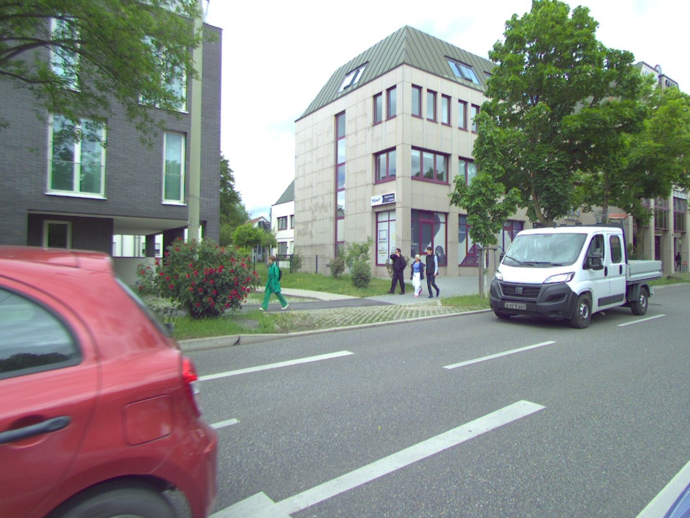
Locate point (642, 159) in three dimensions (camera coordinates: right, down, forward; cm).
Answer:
(1406, -451, 2093)

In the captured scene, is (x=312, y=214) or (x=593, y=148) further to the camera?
(x=312, y=214)

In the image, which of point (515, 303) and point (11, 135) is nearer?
point (515, 303)

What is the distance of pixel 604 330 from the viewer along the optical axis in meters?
8.78

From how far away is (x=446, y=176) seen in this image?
26.1 metres

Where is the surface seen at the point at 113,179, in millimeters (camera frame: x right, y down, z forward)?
(-8096, -2680, 15827)

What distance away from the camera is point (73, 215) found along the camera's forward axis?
1641cm

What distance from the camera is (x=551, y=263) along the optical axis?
9.73m

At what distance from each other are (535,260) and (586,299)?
1337 millimetres

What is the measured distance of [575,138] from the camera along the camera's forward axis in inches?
707

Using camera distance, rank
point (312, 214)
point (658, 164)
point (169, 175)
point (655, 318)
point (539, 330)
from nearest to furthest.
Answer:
1. point (539, 330)
2. point (655, 318)
3. point (169, 175)
4. point (658, 164)
5. point (312, 214)

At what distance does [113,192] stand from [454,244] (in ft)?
57.5

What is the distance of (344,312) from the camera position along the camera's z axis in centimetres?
1165

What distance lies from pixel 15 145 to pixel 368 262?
14.2 meters

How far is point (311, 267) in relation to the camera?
31.3m

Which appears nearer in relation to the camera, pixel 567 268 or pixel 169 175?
pixel 567 268

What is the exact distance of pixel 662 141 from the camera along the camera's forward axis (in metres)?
19.5

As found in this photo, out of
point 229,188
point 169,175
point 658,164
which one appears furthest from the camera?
point 229,188

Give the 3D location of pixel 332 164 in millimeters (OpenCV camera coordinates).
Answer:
(-766, -5951, 29225)

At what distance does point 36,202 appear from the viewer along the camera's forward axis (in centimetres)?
1457

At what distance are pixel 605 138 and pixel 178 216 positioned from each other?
53.3ft

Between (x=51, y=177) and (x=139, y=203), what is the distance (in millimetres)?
2739

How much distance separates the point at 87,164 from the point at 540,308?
15.0 m
